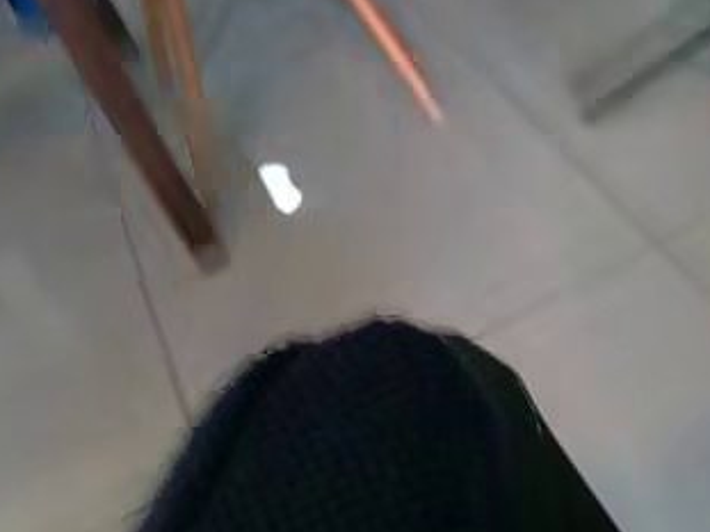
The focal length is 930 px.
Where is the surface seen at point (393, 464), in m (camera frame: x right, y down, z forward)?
(0.003, 0.015, 0.070)

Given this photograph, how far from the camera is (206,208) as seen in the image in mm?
1302

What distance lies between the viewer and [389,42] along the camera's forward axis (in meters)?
1.219

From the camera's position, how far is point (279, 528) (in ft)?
0.221

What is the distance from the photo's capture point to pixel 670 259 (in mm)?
1025

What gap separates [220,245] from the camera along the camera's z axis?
4.069 feet

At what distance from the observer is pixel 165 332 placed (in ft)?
3.898

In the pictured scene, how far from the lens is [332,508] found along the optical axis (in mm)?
67

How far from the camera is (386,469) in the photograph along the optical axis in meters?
0.070

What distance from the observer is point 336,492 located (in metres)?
0.068
